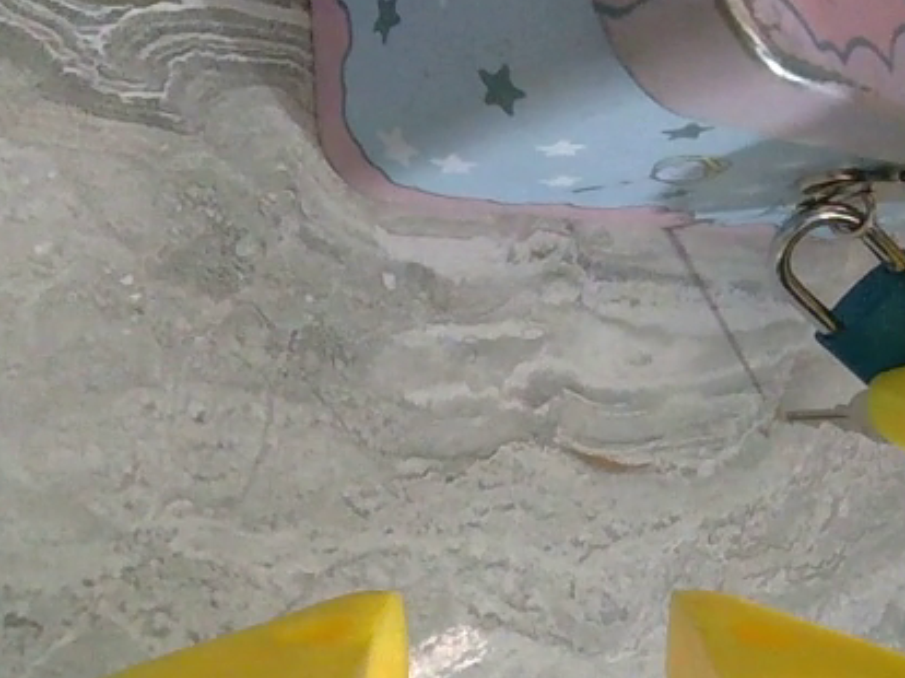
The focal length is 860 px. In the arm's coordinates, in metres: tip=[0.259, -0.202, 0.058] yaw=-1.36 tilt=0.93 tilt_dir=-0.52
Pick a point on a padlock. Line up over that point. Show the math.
Padlock: pixel (899, 316)
Where the gripper would land: (328, 597)
Error right in the image: about 0.095 m
Error up in the image: about 0.047 m
Image right, in the arm's axes = (cos(yaw), sin(yaw)) = (cos(-1.36), sin(-1.36)) = (0.209, -0.978)
Image up, in the arm's axes = (-sin(yaw), cos(yaw)) = (0.978, 0.209)
Move = error right * image right + error up * image up = 0.095 * (0.209, -0.978) + 0.047 * (0.978, 0.209) = (0.066, -0.083) m
Target = tip + move = (0.259, -0.202) + (0.066, -0.083) = (0.325, -0.285) m
Distance to move = sqrt(0.066^2 + (-0.083)^2) = 0.106 m
Lined up to begin with (within 0.02 m)? 0.106 >= 0.02, so no
